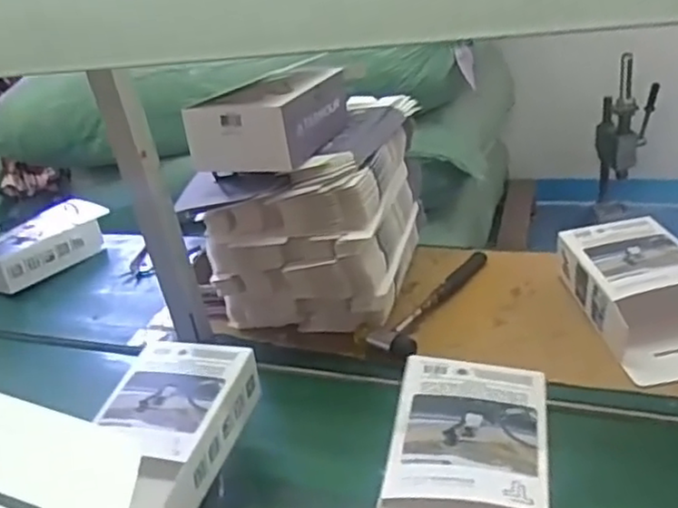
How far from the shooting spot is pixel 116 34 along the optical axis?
1.985 ft

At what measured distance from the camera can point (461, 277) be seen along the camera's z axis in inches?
40.25

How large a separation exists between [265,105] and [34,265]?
0.696m

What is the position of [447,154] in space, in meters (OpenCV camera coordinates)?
(0.283, -0.259, 1.766)

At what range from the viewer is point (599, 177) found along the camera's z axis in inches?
107.16

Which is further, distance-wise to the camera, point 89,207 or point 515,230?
point 515,230

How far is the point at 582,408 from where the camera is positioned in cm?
79.7

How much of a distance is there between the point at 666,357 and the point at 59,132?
1.997 meters

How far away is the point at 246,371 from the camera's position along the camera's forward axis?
29.93 inches

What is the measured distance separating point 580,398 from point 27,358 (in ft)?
2.626

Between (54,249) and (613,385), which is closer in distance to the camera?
(613,385)

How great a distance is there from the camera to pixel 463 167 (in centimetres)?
173.4

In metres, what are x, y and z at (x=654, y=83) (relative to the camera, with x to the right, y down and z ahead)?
(1.109, -0.598, 2.397)

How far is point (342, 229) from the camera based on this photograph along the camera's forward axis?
88.2 cm

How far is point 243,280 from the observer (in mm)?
955

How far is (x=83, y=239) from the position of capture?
4.460ft

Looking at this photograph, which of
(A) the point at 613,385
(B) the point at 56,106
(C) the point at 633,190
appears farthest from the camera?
(C) the point at 633,190

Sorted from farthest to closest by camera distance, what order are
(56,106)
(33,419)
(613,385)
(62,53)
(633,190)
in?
(633,190)
(56,106)
(613,385)
(62,53)
(33,419)

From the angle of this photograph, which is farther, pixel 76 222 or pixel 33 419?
pixel 76 222

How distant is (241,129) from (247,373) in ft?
1.038

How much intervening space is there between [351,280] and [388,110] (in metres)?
0.314

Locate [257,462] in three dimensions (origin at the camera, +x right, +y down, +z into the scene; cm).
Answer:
(-9.0, 23.0, 74.3)

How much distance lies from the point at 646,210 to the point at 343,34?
2294 mm
